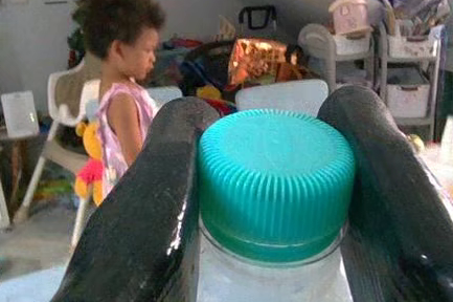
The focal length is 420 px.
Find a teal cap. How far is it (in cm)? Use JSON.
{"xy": [276, 169], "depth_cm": 7.3}
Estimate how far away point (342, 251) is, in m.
0.080
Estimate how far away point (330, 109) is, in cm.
9.8
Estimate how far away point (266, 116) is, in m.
0.091
